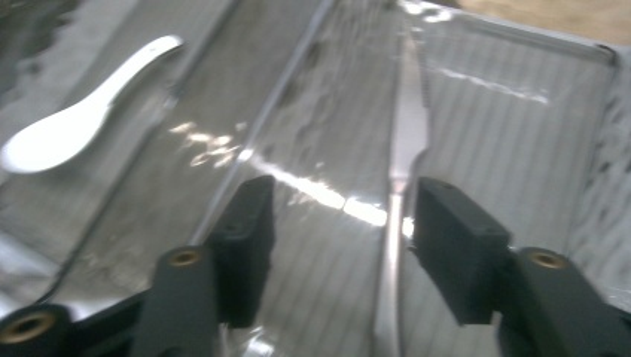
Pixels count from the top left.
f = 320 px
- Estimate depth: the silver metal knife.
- 200 millimetres
